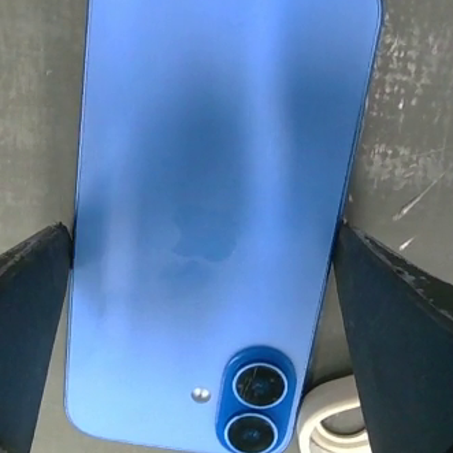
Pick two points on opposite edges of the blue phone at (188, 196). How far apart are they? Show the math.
Actual span ≈ 7.0 cm
Edges: (77, 181), (338, 217)
Apparent span = √((338 − 77)² + (217 − 181)²) = 263 px
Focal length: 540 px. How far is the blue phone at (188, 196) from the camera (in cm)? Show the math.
Distance from the camera = focal length × actual span ÷ apparent span = 540 × 7.0 ÷ 263 = 14.4 cm
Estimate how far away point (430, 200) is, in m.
0.146
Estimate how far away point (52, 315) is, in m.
0.132
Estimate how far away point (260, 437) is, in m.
0.159
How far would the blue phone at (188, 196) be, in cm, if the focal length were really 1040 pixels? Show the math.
Distance from the camera = focal length × actual span ÷ apparent span = 1040 × 7.0 ÷ 263 = 27.7 cm
